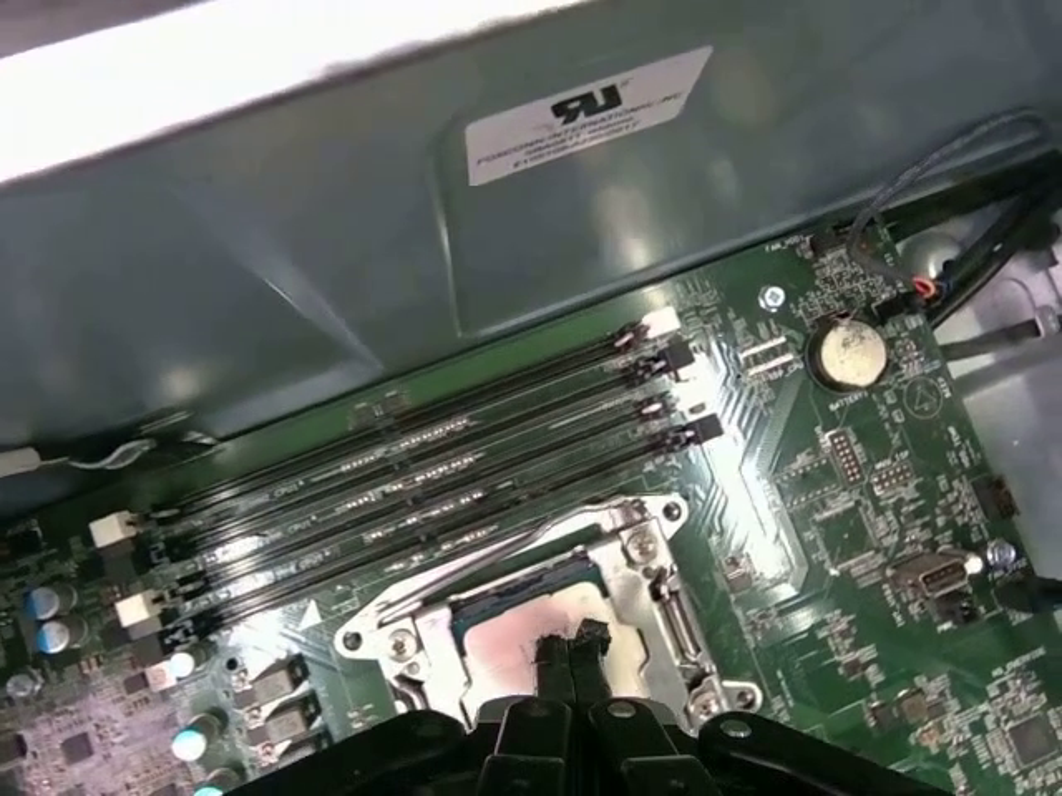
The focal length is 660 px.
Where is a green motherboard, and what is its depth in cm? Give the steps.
Position in the image: (216, 614)
Endpoints: (35, 515), (1014, 513)
Apparent span = sqrt((1014 - 35)^2 + (515 - 513)^2) = 979 px
Actual span ≈ 27.7 cm
Distance from the camera = focal length * actual span / apparent span = 660 * 27.7 / 979 = 18.7 cm
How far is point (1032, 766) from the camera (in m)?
0.189
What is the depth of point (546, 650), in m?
0.149
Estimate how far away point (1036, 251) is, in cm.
22.4
